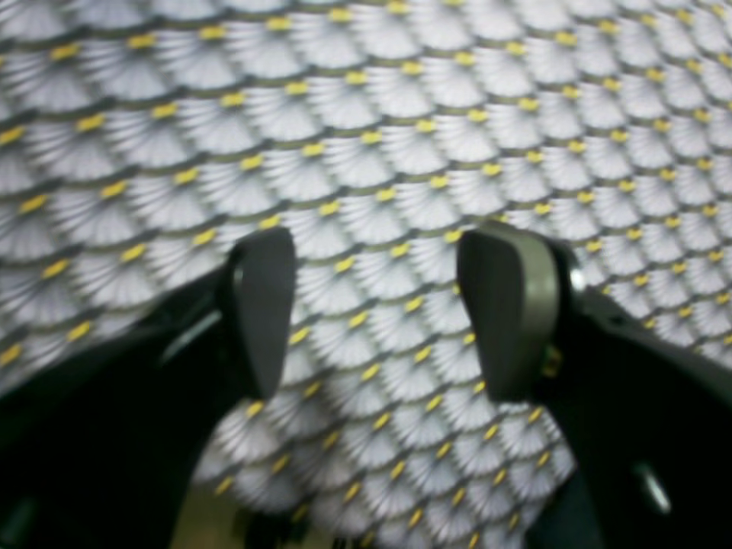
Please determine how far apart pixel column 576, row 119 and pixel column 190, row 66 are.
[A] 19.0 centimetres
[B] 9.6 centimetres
A
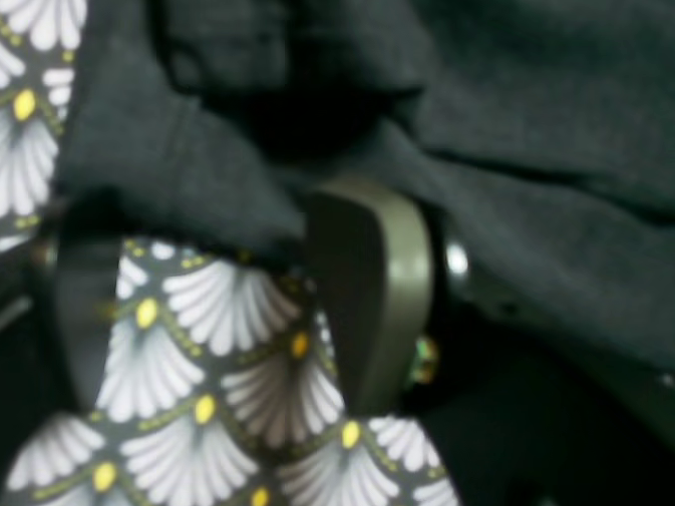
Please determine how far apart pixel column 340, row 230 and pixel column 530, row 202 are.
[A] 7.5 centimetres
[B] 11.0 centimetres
A
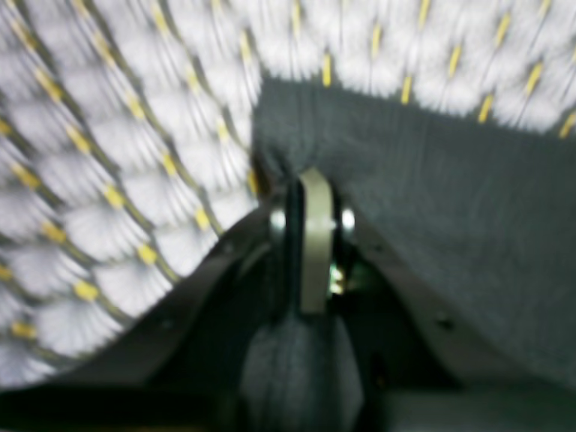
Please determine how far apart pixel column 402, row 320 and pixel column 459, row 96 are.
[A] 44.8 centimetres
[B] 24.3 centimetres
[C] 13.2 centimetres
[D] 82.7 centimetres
C
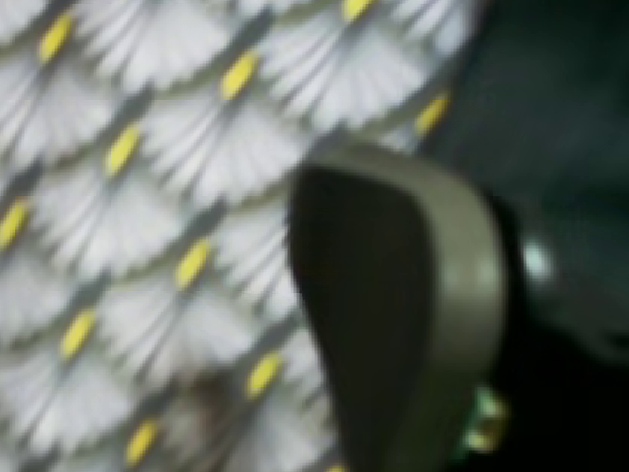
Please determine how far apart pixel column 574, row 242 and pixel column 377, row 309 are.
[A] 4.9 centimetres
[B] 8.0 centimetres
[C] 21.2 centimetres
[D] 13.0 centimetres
B
